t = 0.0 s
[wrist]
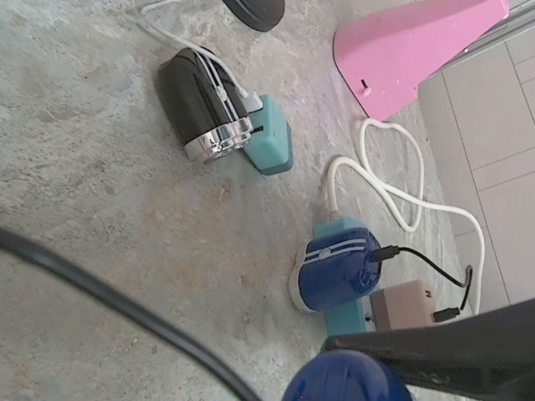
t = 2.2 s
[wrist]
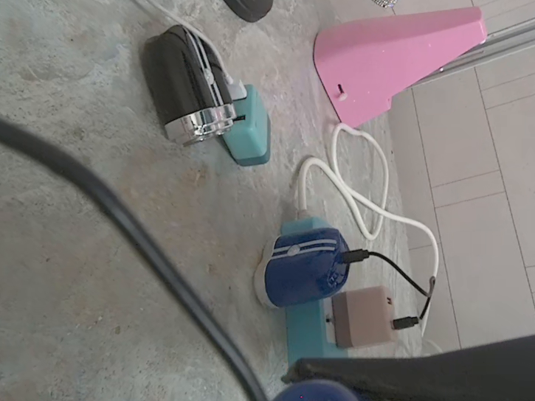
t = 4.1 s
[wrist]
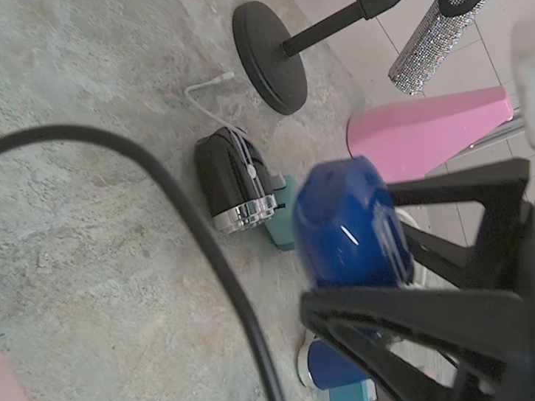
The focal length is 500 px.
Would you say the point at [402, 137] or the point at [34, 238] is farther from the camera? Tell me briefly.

My answer is the point at [402, 137].

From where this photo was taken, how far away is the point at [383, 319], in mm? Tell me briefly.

About 172 mm.

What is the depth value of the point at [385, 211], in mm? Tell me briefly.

That's 219 mm.

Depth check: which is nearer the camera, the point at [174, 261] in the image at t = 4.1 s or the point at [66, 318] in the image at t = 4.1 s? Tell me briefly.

The point at [66, 318] in the image at t = 4.1 s.

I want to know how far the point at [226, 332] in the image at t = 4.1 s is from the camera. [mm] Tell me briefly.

About 333 mm from the camera.

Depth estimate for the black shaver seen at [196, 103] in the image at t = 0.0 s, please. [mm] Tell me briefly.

It's 317 mm away.

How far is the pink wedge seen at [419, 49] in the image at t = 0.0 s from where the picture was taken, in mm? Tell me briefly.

The depth is 572 mm.

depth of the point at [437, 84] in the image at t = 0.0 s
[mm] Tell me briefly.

It's roughly 984 mm from the lens.

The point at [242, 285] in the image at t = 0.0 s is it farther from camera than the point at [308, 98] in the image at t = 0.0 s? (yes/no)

No.

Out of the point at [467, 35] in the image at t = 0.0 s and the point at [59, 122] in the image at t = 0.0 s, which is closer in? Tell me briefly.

The nearer one is the point at [59, 122] in the image at t = 0.0 s.

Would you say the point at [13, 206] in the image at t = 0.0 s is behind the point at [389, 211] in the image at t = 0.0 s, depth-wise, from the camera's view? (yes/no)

No.

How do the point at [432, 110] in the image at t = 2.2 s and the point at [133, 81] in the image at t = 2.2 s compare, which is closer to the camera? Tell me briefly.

It's the point at [133, 81] in the image at t = 2.2 s.

